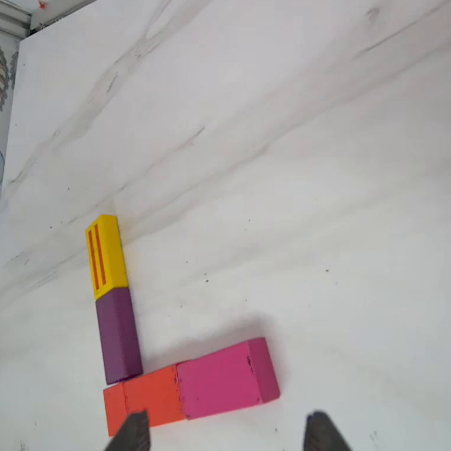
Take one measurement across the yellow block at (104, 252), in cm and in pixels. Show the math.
True span ≈ 5.5 cm
Edge pixels: (99, 216), (111, 290)
Span in the image = √((111 - 99)² + (290 - 216)²) = 75 px
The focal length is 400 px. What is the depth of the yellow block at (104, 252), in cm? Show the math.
Distance = focal length · true span / span in the image = 400 · 5.5 / 75 = 29.3 cm
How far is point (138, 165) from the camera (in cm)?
30.5
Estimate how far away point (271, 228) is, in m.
0.212
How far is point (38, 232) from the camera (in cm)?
42.8
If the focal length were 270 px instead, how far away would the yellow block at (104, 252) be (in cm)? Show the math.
Distance = focal length · true span / span in the image = 270 · 5.5 / 75 = 19.8 cm
